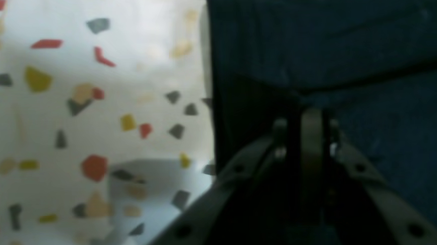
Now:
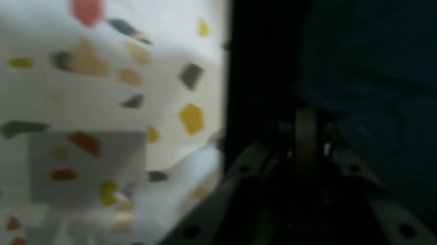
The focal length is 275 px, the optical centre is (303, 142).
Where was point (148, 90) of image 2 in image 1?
[149, 219]
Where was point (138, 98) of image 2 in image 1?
[142, 227]
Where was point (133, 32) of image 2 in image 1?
[130, 177]
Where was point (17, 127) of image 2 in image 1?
out of view
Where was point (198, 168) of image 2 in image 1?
out of view
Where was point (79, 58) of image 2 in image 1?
[92, 205]
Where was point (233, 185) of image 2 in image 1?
on the gripper
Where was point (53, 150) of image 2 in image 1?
out of view
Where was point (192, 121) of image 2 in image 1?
hidden
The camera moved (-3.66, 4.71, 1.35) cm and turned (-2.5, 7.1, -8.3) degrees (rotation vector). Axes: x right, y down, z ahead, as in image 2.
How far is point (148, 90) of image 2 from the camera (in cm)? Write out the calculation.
Match in image 1: (149, 219)
Lens distortion: small
Without the rotation = (149, 219) rotated by (2.5, -7.1, 8.3) degrees = (93, 185)
Parallax in y = 185 − 90 = 95 px
Pixels from centre = 185 − 142 = 43 px
Depth = (focal length × move down − pixels from centre × move ahead) / parallax = (275 × 4.71 − 43 × 1.35) / 95 = (1295.25 − 58.05) / 95 = 1237.2 / 95 = 13.0 cm
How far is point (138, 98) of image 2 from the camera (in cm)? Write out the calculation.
Match in image 1: (142, 227)
Lens distortion: small
Without the rotation = (142, 227) rotated by (2.5, -7.1, 8.3) degrees = (84, 193)
Parallax in y = 193 − 98 = 95 px
Pixels from centre = 193 − 142 = 51 px
Depth = (focal length × move down − pixels from centre × move ahead) / parallax = (275 × 4.71 − 51 × 1.35) / 95 = (1295.25 − 68.85) / 95 = 1226.4 / 95 = 12.9 cm
